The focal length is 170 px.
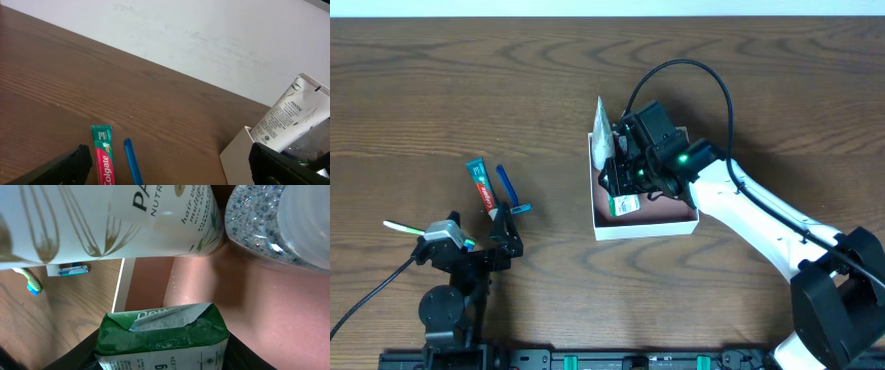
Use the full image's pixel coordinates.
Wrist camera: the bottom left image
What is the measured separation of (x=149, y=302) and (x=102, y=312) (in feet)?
0.367

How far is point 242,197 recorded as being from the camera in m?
0.073

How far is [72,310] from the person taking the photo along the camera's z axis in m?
0.274

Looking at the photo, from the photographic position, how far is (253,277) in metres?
0.160

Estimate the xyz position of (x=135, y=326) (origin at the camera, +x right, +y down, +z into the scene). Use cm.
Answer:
(-1.3, 2.2, 7.5)

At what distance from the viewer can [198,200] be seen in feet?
0.240

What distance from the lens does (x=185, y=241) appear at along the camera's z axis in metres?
0.082

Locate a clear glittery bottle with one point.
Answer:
(273, 226)

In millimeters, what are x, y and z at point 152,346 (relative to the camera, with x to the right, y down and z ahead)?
(-4, 28, 66)

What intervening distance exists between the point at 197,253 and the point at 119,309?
0.070 metres

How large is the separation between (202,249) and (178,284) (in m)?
0.082

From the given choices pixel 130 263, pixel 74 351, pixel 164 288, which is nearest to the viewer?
pixel 74 351

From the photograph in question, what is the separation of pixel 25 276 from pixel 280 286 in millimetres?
415

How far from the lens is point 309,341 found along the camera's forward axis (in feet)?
0.477

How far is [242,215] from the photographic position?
7.4 cm

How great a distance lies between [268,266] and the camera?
154 mm

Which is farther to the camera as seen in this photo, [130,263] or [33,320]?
[33,320]

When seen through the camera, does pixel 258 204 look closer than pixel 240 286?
Yes
